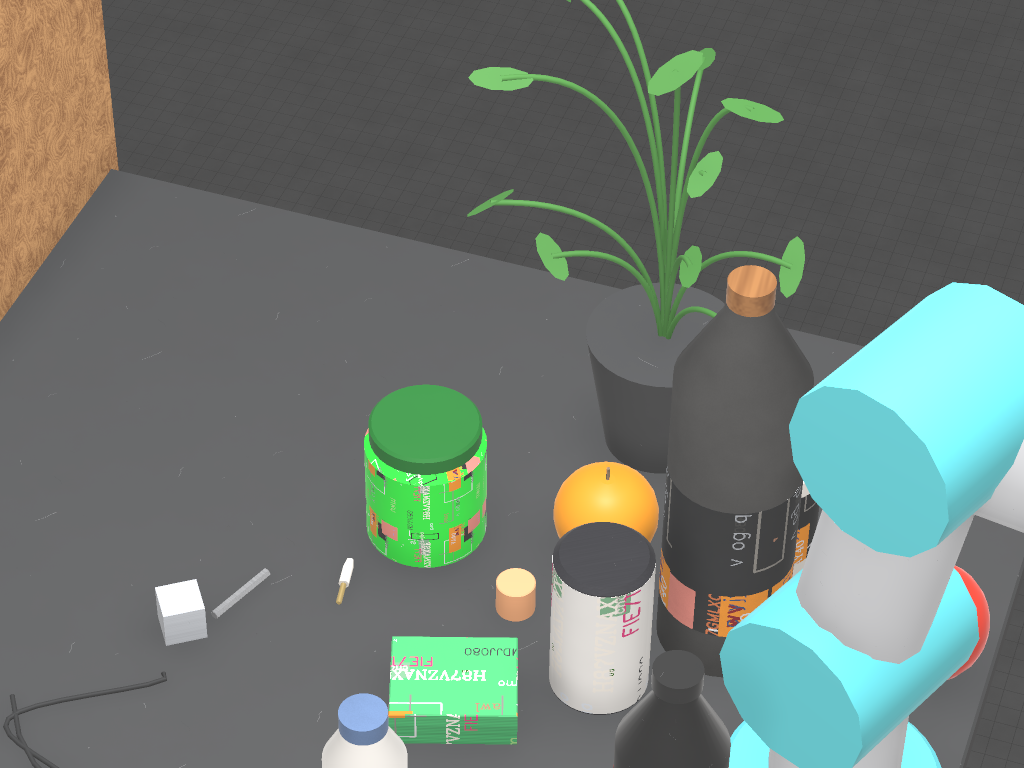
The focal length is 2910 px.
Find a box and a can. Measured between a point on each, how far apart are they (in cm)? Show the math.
Box: at (454, 690), depth ~ 189.1 cm
Can: at (601, 617), depth ~ 184.6 cm
Gap across the image ~ 10.7 cm
Depth gap = 189.1 - 184.6 = 4.5 cm
Distance = sqrt(gap across the image**2 + depth gap**2) = sqrt(10.7**2 + 4.5**2) = 11.6 cm
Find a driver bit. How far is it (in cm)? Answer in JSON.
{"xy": [240, 593], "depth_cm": 198.4}
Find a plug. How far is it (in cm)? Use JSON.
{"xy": [345, 579], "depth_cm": 199.3}
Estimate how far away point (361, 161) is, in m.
3.336
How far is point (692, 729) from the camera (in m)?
1.676
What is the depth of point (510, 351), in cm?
217.7
